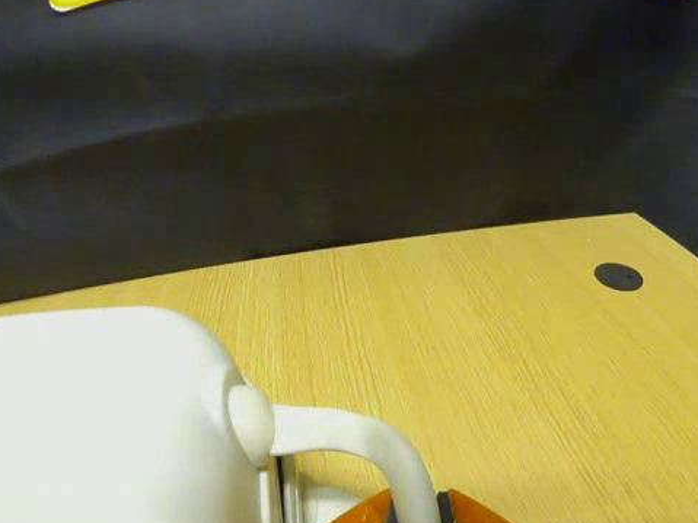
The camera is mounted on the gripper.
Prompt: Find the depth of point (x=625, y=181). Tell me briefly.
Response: About 47.8 centimetres from the camera.

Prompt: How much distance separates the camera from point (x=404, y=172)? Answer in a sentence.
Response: The camera is 44.4 centimetres from point (x=404, y=172).

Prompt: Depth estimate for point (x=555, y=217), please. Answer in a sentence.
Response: The camera is 50.0 centimetres from point (x=555, y=217).

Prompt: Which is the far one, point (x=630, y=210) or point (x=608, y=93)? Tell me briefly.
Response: Point (x=630, y=210).

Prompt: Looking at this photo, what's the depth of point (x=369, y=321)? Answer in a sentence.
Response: It's about 37.5 centimetres away.

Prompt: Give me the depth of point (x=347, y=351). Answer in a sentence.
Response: The depth is 34.5 centimetres.

